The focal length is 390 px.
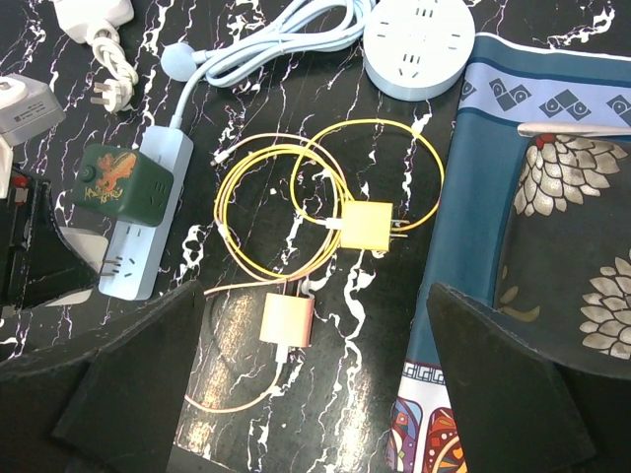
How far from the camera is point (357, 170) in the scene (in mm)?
373

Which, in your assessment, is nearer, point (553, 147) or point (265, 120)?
point (553, 147)

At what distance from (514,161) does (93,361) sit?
0.361m

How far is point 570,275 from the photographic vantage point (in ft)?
1.030

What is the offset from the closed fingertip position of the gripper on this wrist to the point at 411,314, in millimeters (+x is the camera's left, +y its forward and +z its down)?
(-83, 192, 46)

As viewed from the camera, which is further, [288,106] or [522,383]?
[288,106]

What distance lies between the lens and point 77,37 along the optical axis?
0.442m

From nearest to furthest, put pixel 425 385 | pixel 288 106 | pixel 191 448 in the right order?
pixel 425 385, pixel 191 448, pixel 288 106

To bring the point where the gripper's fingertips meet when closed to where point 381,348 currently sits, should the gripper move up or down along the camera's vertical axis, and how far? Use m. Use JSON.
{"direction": "down", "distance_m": 0.076}

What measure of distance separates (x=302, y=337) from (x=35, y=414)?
27.5 centimetres

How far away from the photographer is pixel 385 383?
33.6 cm

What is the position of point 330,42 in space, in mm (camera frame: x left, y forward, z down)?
(-11, 378, -195)

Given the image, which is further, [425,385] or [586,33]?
[586,33]

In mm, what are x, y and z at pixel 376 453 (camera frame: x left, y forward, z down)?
(-48, 327, 182)

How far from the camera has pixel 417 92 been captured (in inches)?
14.09

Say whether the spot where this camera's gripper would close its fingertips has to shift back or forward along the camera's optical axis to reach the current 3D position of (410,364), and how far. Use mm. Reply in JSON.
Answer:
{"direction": "forward", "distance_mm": 175}

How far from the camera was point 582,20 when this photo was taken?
0.361 meters

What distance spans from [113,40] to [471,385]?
0.486 meters

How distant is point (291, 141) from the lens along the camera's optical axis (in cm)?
39.0

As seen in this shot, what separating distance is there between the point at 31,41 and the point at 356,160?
0.436 meters

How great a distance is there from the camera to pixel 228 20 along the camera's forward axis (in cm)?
42.8

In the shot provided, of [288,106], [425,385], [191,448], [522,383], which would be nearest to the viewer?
[522,383]

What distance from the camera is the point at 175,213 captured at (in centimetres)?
39.7

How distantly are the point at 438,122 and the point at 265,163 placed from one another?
0.567 ft

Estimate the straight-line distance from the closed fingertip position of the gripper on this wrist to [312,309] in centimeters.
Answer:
19.5

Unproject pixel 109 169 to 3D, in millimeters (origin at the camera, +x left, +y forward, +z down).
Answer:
(174, 319, -59)

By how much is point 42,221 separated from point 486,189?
351 millimetres
